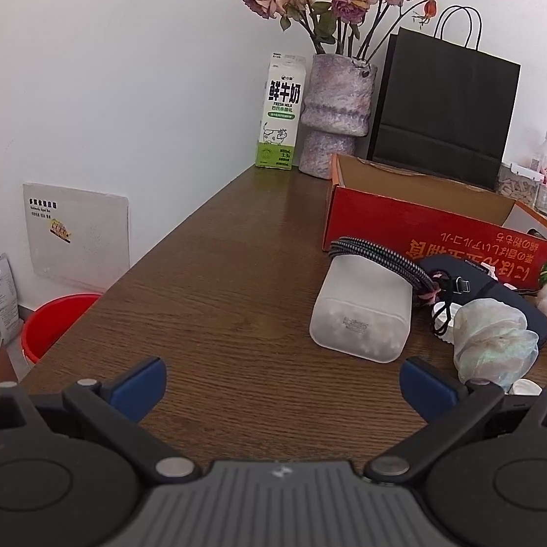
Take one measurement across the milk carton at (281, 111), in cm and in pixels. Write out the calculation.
Physical size: about 6.7 cm
Edge pixels: (263, 108), (299, 114)
Size in the image = sqrt((299 - 263)^2 + (114 - 108)^2) = 36 px
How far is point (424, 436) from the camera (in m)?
0.069
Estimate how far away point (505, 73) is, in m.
0.512
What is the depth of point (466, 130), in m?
0.582
